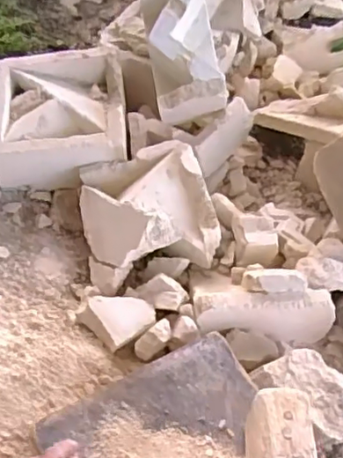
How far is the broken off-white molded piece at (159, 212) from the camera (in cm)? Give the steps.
Edge pixels: (79, 206), (213, 206)
Real span: about 18.6 cm
Apparent span = 213 - 79 = 134 px
Focal length: about 590 px
Depth = focal length * real span / apparent span = 590 * 18.6 / 134 = 81.9 cm
